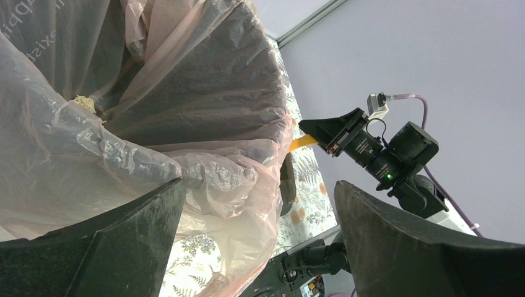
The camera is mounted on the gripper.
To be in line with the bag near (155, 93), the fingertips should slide 131 millimeters to the left.
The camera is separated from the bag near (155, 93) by 324 millimeters.
